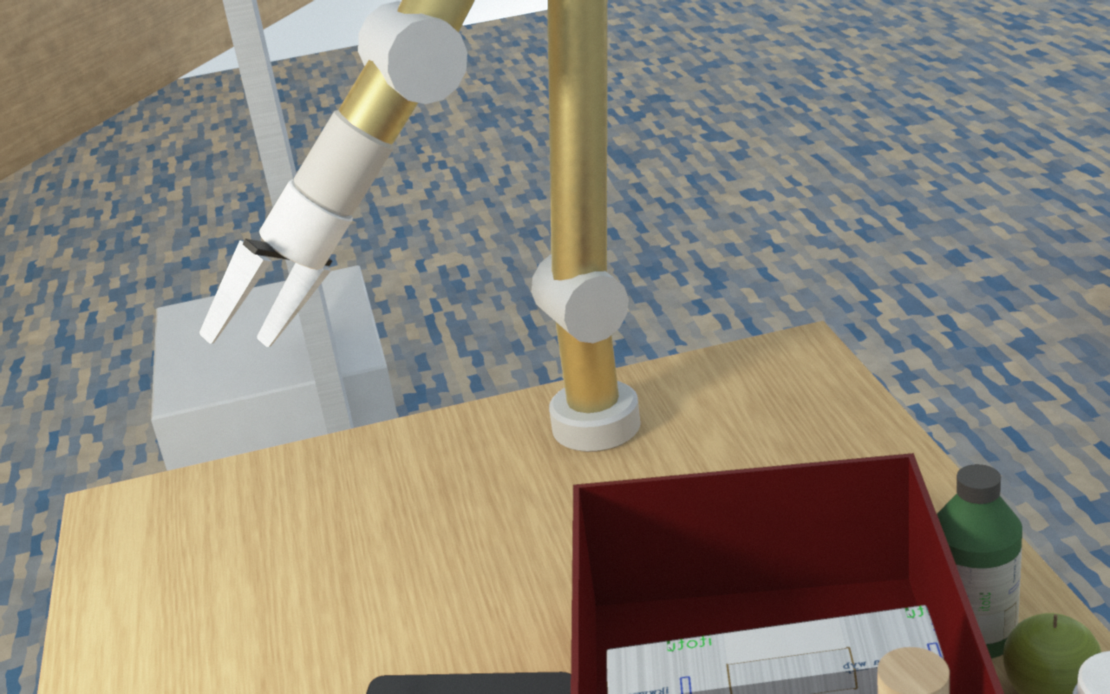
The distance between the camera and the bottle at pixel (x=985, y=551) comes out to 971 mm.
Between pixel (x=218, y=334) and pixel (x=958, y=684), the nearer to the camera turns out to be pixel (x=958, y=684).
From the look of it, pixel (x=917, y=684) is 590 mm from the camera.
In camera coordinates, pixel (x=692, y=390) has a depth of 1398 mm.
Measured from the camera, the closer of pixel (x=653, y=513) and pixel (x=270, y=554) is pixel (x=653, y=513).
